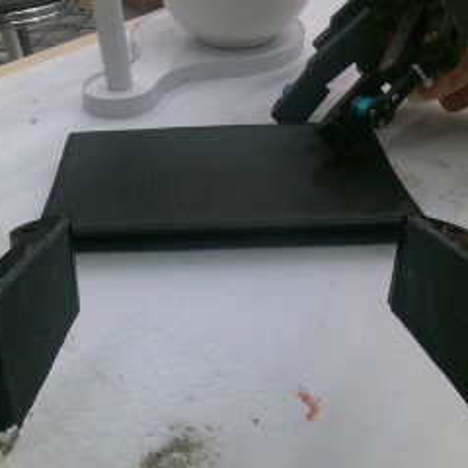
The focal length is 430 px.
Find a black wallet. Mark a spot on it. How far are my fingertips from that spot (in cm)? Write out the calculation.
Where the fingertips would meet: pixel (233, 262), depth ≈ 11.4 cm
Black wallet: pixel (233, 186), depth ≈ 22.7 cm
Forward = object depth - fingertip depth = 22.7 - 11.4 = 11.3 cm
Right of the fingertips ≈ 1.0 cm
Down from the fingertips ≈ -3.3 cm
Distance = √(forward² + right² + down²) = √(11.3² + 1.0² + (-3.3)²) = 11.8 cm
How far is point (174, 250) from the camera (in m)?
0.217
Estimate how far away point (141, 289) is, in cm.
19.9
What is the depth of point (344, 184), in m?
0.225
